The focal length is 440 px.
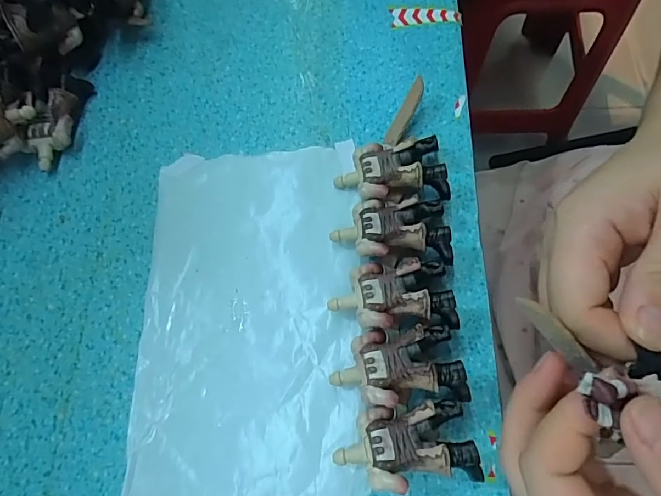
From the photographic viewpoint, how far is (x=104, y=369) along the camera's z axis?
0.735 feet

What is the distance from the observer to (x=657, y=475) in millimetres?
131

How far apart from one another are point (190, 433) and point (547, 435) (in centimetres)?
15.5

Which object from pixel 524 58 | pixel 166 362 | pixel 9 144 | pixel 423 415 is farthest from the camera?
pixel 524 58

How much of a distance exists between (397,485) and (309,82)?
0.229 m

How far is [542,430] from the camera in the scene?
15.6 cm

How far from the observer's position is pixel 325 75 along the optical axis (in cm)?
28.0

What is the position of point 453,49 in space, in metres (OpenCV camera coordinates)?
(0.079, -0.129, 0.285)

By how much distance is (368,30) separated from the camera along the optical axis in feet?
0.955

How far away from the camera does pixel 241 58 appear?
11.28 inches

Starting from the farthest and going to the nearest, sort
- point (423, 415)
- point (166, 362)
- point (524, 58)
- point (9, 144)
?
point (524, 58) > point (9, 144) > point (166, 362) > point (423, 415)

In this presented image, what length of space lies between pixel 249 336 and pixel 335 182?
3.82 inches

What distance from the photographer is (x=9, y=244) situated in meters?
0.249

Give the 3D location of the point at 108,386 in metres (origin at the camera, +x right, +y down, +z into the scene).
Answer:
(-0.111, 0.069, 0.221)

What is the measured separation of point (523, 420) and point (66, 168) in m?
0.277

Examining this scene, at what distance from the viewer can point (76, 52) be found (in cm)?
27.7

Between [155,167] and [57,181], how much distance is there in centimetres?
5.8

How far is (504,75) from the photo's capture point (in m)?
1.239

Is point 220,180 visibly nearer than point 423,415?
No

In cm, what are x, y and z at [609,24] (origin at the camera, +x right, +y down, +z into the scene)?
(47.6, -38.3, 75.4)

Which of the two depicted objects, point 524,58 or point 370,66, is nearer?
point 370,66

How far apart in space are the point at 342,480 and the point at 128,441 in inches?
4.07

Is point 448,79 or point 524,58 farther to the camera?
point 524,58
